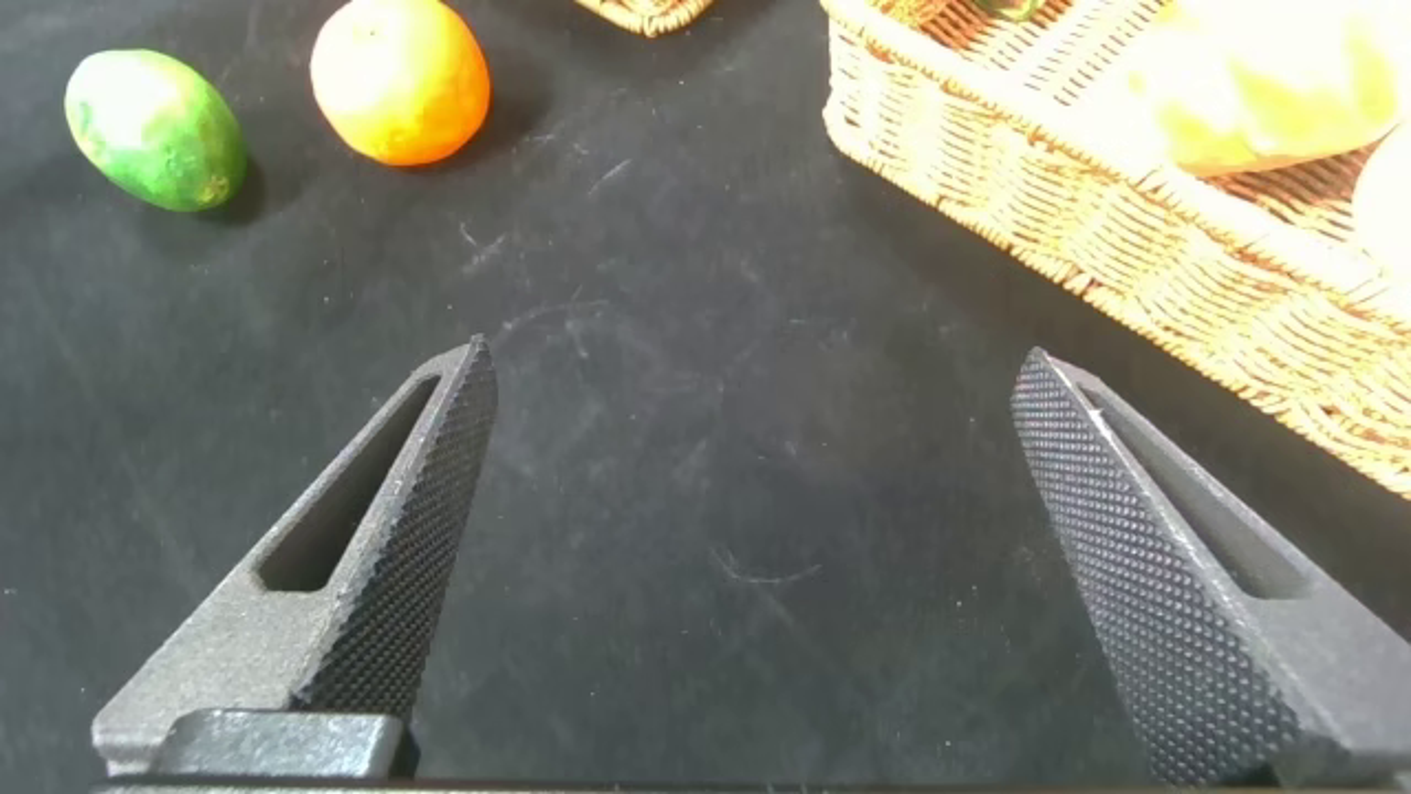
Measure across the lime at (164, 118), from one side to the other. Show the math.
Actual span ≈ 6.3 cm
Edges: (115, 184), (198, 73)
Span in pixels = √((198 − 115)² + (184 − 73)²) = 139 px
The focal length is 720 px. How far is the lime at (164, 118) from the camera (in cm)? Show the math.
Distance = focal length × actual span ÷ span in pixels = 720 × 6.3 ÷ 139 = 32.6 cm
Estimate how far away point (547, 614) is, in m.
0.250
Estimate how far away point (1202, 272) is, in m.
0.206
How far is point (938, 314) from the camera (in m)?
0.261
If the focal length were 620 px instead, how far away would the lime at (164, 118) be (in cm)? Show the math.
Distance = focal length × actual span ÷ span in pixels = 620 × 6.3 ÷ 139 = 28.1 cm
